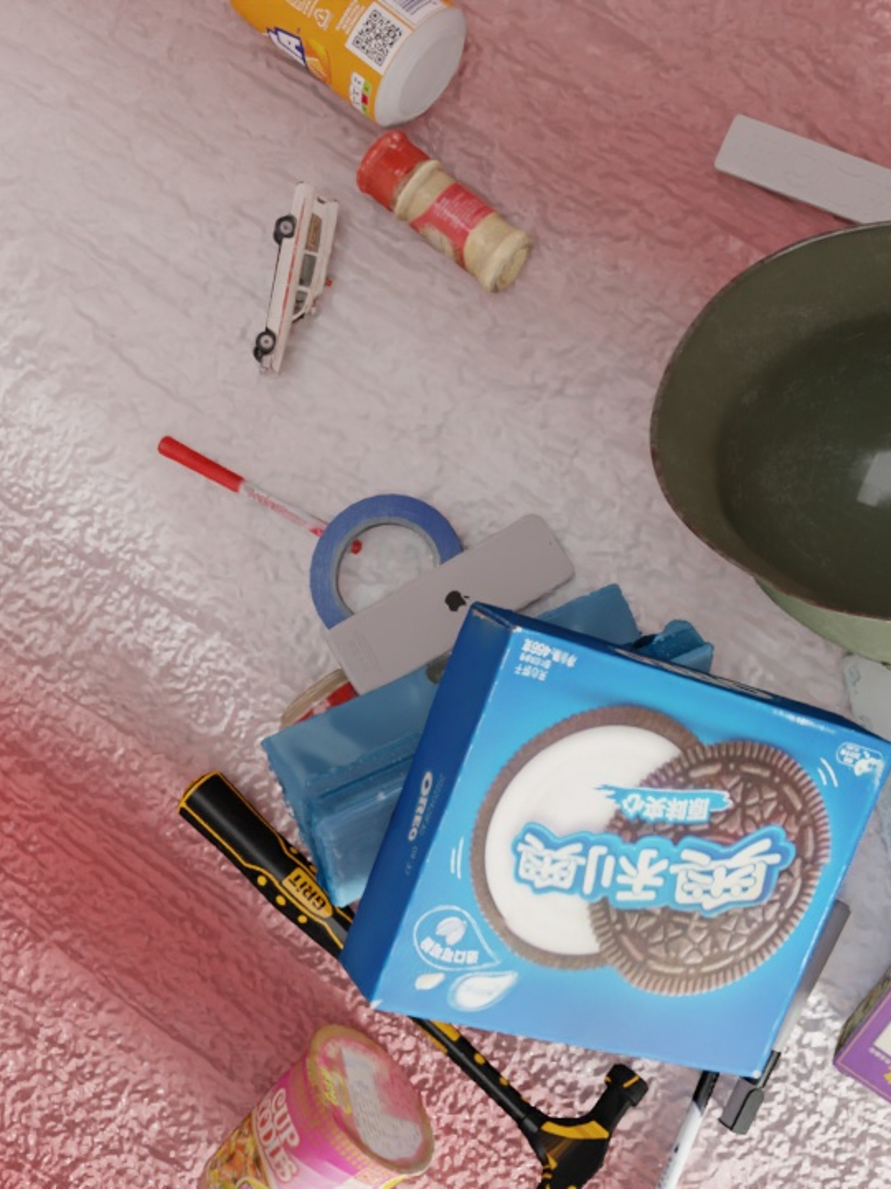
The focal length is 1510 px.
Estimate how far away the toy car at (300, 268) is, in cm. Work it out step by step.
Edges: (308, 183), (274, 374)
True size across the view ≈ 11.6 cm
Size in the image = √((308 - 274)² + (374 - 183)²) = 194 px
Distance = focal length × true size / size in the image = 1510 × 11.6 / 194 = 90.3 cm
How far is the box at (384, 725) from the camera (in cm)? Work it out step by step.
Edges: (295, 825), (695, 628)
True size across the view ≈ 24.1 cm
Size in the image = √((695 - 295)² + (825 - 628)²) = 446 px
Distance = focal length × true size / size in the image = 1510 × 24.1 / 446 = 81.6 cm
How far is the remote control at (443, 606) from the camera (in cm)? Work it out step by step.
Edges: (340, 667), (559, 541)
True size across the view ≈ 14.4 cm
Size in the image = √((559 - 340)² + (667 - 541)²) = 253 px
Distance = focal length × true size / size in the image = 1510 × 14.4 / 253 = 85.9 cm
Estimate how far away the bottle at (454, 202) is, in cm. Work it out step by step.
Edges: (367, 149), (521, 270)
True size across the view ≈ 11.4 cm
Size in the image = √((521 - 367)² + (270 - 149)²) = 196 px
Distance = focal length × true size / size in the image = 1510 × 11.4 / 196 = 87.8 cm
